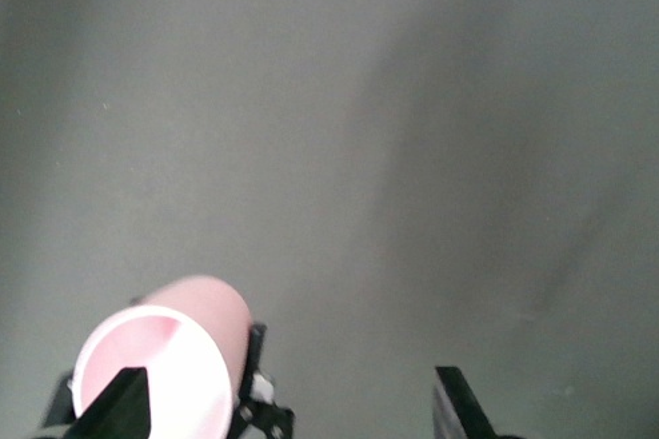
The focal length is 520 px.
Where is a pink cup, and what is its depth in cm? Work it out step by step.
Pixel: (203, 351)
Edge pixels: (79, 354), (237, 394)
Apparent size = sqrt((237 - 79)^2 + (394 - 354)^2) = 163 px
Actual size ≈ 7.5 cm
Depth = focal length * actual size / apparent size = 520 * 7.5 / 163 = 23.9 cm
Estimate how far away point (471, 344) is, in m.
0.712
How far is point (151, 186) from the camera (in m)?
0.644
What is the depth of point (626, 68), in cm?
57.1
